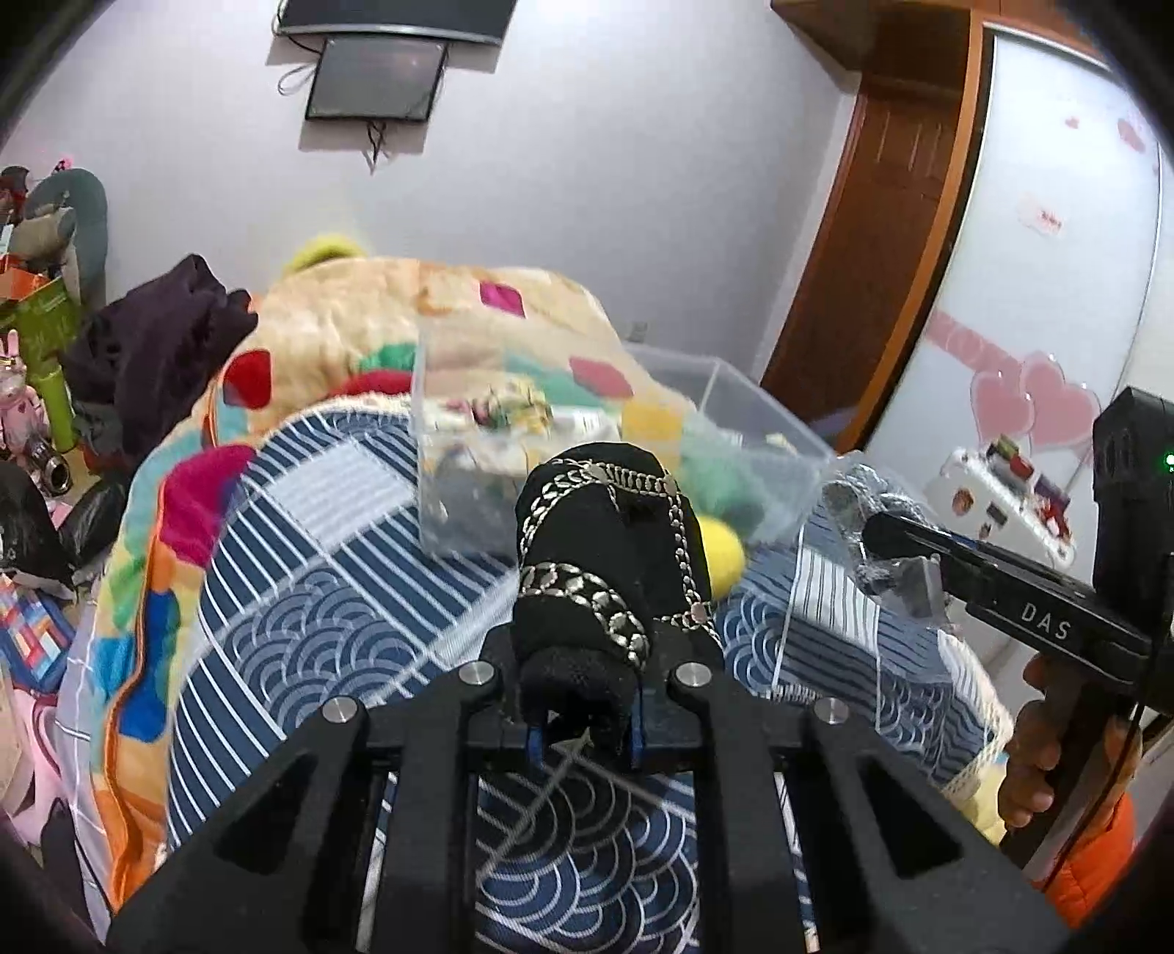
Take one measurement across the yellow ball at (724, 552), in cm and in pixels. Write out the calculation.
True size ≈ 3.7 cm
Edges: (718, 520), (731, 589)
Apparent size = √((731 - 718)² + (589 - 520)²) = 70 px
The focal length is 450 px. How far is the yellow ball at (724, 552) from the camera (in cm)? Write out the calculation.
Distance from the camera = focal length · true size / apparent size = 450 · 3.7 / 70 = 23.8 cm
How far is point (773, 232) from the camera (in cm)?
186.2
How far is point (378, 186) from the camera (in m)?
1.100
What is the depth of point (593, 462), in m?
0.133
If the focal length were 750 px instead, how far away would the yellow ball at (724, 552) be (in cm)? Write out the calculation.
Distance from the camera = focal length · true size / apparent size = 750 · 3.7 / 70 = 39.6 cm
